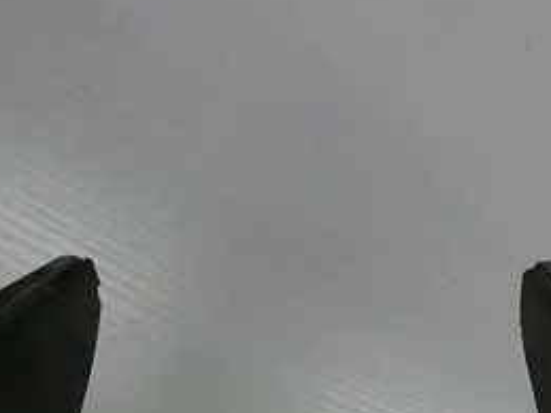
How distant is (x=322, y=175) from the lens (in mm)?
367

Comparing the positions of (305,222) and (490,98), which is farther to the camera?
(490,98)

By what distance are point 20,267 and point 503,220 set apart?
8.40 inches

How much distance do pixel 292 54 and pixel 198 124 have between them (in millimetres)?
55

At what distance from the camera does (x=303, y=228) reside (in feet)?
1.182

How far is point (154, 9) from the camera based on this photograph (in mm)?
359

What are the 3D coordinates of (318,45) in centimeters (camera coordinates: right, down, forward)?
(2.0, -7.3, 37.6)

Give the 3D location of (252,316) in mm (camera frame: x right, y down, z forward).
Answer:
(-9, 45, 348)

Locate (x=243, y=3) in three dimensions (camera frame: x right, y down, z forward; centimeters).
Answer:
(-1.4, -9.1, 37.0)

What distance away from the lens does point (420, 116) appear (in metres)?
0.384

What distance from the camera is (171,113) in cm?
35.4

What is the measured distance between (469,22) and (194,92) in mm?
142

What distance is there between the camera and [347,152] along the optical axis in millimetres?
372

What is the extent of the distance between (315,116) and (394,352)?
0.109m

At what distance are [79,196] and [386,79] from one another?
14.7 cm

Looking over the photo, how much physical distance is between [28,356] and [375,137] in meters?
0.273

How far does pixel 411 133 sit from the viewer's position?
0.381m

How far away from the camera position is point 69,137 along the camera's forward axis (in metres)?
0.341

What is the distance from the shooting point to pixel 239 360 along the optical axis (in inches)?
13.55
